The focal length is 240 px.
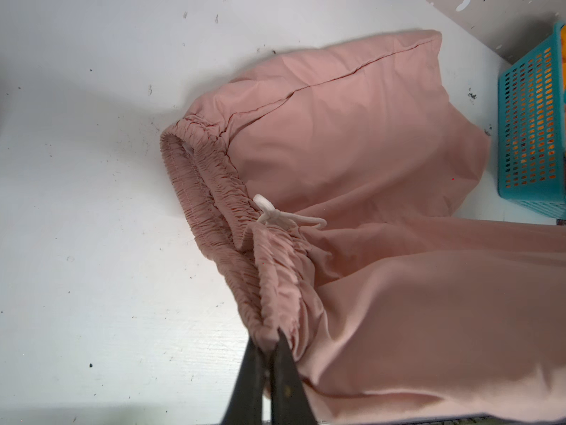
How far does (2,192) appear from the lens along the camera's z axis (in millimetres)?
200

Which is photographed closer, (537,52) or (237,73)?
(237,73)

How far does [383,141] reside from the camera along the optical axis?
0.383m

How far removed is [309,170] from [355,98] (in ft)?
0.469

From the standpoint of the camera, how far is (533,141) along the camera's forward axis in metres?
0.492

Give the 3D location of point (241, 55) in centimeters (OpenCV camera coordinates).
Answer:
(-5.7, -19.7, 31.3)

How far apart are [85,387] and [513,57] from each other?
3.235 feet

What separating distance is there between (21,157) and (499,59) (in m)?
0.902

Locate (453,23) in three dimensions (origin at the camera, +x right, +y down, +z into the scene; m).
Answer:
(0.365, -0.380, 0.535)

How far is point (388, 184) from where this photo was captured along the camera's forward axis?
366 millimetres

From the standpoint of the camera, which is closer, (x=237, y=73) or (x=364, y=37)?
(x=237, y=73)

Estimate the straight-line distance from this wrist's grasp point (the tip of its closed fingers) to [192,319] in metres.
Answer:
0.203

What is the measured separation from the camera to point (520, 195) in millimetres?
506

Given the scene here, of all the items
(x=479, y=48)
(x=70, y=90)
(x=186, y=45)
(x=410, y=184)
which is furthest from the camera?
(x=479, y=48)

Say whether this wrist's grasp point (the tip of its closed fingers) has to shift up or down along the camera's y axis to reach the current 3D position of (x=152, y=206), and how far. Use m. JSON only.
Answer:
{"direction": "up", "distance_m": 0.055}

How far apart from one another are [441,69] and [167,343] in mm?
646

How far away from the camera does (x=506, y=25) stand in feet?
1.807

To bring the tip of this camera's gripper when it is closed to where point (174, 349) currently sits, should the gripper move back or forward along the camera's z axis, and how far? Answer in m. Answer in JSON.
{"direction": "forward", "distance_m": 0.158}

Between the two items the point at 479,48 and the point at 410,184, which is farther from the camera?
the point at 479,48

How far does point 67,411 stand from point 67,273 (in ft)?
0.386

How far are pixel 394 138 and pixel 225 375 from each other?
39.4 cm

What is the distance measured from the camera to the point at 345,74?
364 mm

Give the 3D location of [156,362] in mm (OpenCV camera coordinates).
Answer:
(-134, 147, 245)

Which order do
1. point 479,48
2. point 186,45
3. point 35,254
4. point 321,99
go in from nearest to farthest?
point 35,254 → point 186,45 → point 321,99 → point 479,48

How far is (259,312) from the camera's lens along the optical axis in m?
0.101

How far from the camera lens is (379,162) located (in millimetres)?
371

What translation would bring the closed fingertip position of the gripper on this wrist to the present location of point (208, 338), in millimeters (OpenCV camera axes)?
(-78, 85, 174)
